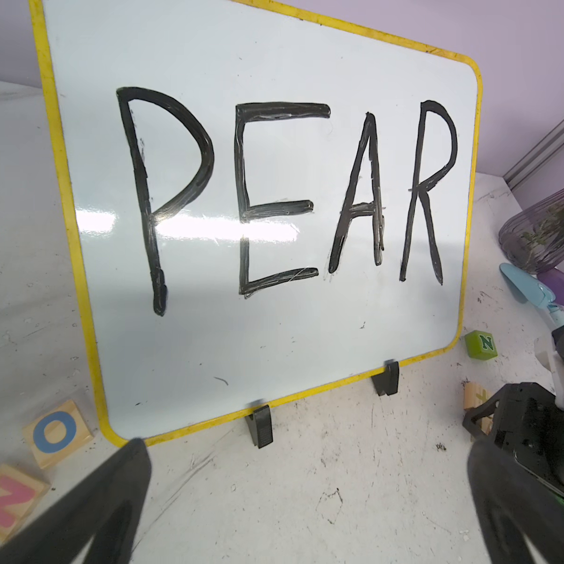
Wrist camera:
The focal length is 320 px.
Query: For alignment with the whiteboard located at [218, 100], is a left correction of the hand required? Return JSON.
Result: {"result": true}
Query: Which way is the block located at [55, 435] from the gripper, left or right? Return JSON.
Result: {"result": "left"}
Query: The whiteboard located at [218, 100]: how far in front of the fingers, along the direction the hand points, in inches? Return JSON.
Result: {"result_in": 6.8}
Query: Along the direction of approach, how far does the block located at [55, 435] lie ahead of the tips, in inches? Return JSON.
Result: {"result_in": 3.3}
